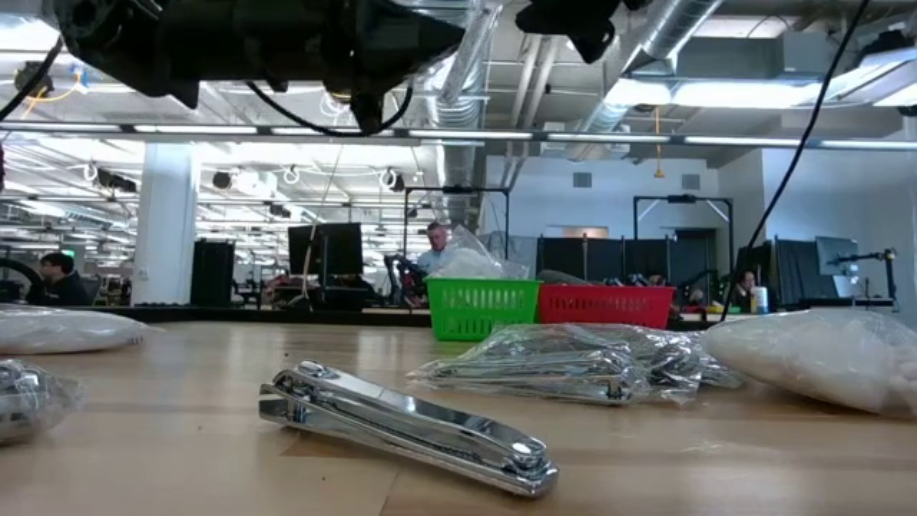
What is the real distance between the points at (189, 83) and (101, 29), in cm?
5.8
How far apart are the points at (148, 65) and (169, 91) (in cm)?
4.0
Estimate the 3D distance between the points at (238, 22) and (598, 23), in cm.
25.8
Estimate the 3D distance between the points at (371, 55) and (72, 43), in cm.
21.0
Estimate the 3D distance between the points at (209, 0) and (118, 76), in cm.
9.7
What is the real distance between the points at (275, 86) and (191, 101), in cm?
6.2
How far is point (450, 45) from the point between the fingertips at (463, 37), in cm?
1.2
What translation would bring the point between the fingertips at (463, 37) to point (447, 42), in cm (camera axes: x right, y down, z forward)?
-1.1, 0.7, -0.8
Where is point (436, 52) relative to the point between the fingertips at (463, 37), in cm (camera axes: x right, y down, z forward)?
-1.9, 1.2, -0.3
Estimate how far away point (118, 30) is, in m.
0.322
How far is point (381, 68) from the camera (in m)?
0.337
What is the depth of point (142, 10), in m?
0.329
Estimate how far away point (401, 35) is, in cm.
31.8
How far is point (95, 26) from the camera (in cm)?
31.2
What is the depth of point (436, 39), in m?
0.322
